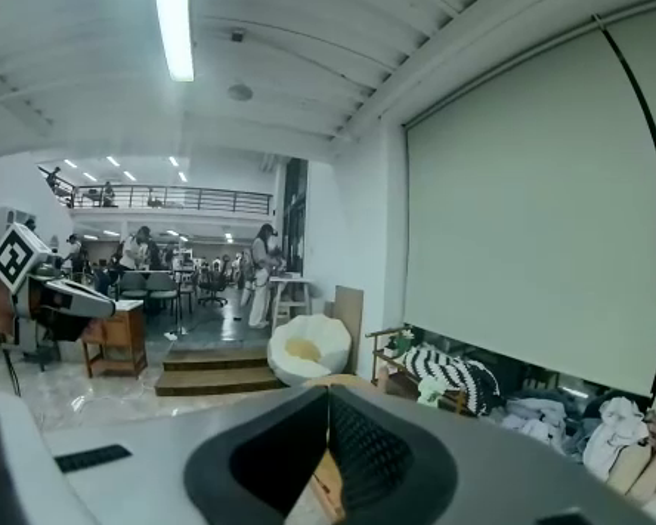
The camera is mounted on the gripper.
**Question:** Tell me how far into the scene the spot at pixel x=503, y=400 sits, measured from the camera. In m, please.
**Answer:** 1.017 m.

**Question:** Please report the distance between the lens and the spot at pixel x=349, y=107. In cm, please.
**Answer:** 224.4 cm.

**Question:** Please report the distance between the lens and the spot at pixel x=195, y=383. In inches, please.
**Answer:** 70.4 in.

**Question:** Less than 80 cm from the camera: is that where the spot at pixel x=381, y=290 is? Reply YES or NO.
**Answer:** NO.

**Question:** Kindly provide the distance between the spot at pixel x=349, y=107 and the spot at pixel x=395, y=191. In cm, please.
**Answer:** 117.9 cm.

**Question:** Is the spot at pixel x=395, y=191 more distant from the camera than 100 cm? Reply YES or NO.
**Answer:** YES.

